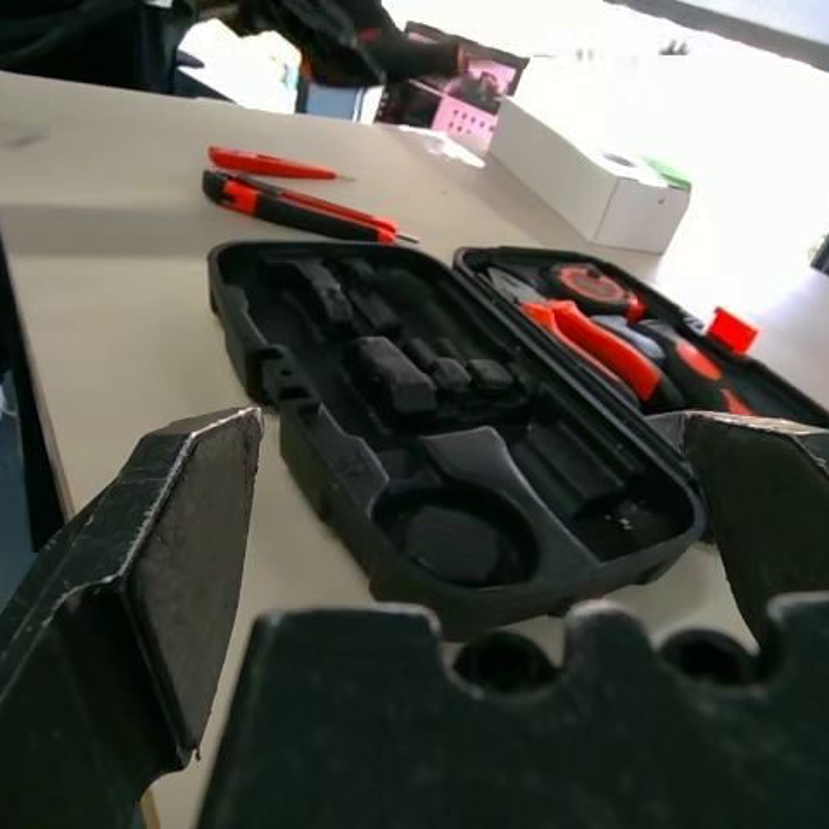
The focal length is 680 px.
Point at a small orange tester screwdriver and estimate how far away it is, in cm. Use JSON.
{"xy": [277, 168], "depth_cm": 53.7}
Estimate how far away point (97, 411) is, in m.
0.266
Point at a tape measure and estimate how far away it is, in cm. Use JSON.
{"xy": [588, 287], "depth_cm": 44.9}
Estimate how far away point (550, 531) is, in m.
0.239
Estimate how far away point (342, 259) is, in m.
0.376
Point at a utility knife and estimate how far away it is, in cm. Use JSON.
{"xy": [299, 202], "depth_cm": 46.2}
